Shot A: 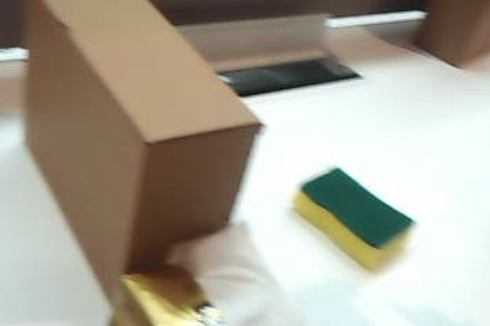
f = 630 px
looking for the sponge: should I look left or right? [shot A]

Right

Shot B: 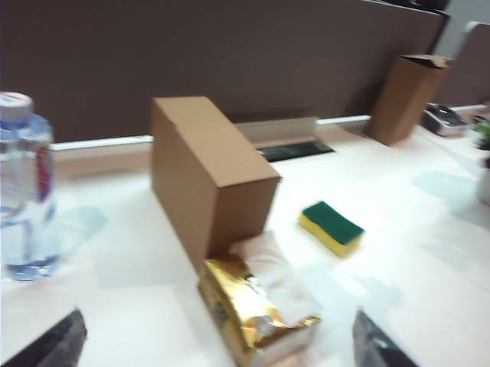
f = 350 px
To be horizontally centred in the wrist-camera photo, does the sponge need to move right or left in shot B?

Left

